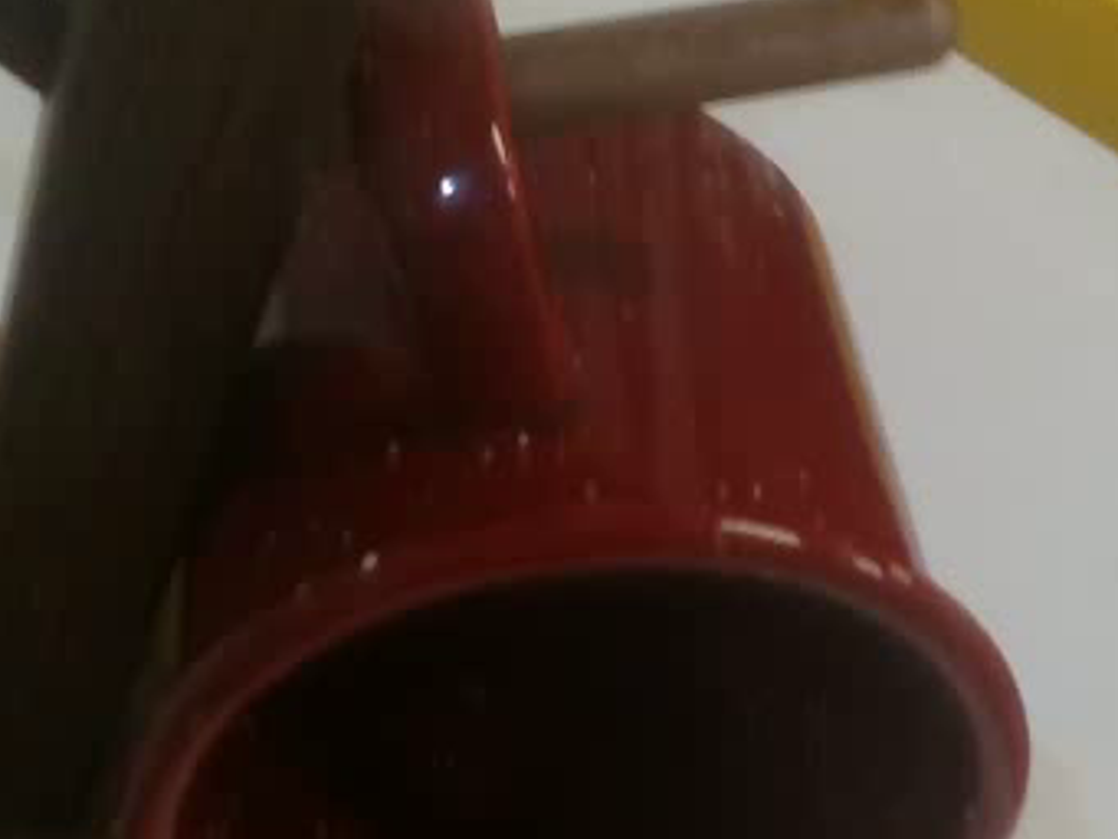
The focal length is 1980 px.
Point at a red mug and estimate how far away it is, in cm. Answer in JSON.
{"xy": [572, 640], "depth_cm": 27.6}
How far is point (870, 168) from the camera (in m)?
0.470
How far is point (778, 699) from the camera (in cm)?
26.1
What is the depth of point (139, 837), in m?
0.197
